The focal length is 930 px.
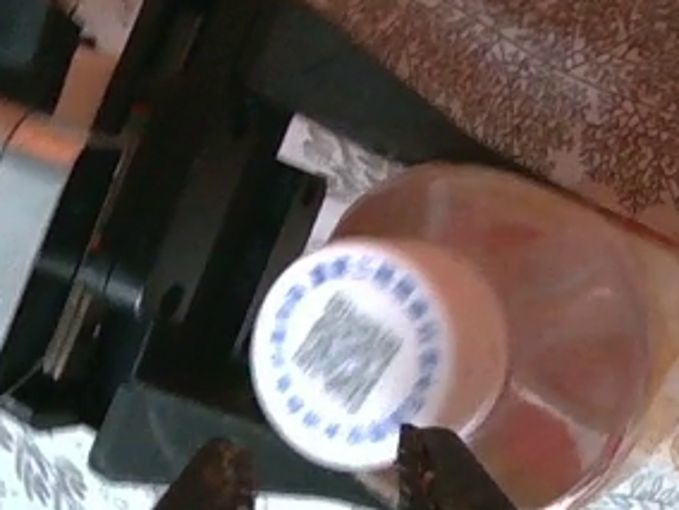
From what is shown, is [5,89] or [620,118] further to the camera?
[620,118]

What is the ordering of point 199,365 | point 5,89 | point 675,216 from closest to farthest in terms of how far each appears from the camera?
point 5,89 < point 199,365 < point 675,216

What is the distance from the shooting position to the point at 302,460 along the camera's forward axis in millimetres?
180

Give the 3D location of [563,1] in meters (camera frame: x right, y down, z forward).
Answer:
(0.073, -0.083, 0.301)

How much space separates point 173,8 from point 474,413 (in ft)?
0.349

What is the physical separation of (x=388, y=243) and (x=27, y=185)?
48 millimetres

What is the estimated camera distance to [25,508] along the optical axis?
37.8 cm

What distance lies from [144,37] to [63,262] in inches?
2.61

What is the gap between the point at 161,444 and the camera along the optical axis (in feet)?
0.583

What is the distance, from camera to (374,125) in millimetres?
173

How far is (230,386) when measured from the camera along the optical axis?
0.200 metres

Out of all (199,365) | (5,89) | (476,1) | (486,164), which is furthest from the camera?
(476,1)

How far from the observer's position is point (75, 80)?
0.180 meters

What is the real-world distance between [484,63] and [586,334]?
180 mm

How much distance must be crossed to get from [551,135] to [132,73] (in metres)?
0.162

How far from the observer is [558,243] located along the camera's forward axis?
15.6cm

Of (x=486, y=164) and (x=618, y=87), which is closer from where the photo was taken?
(x=486, y=164)

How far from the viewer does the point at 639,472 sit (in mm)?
286

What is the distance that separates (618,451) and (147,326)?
0.091m

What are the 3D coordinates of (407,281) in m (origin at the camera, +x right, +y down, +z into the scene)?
(0.009, 0.003, 0.119)

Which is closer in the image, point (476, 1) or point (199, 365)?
point (199, 365)

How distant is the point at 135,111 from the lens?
7.18 inches

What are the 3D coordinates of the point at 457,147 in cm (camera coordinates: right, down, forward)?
(2.2, -2.0, 17.3)
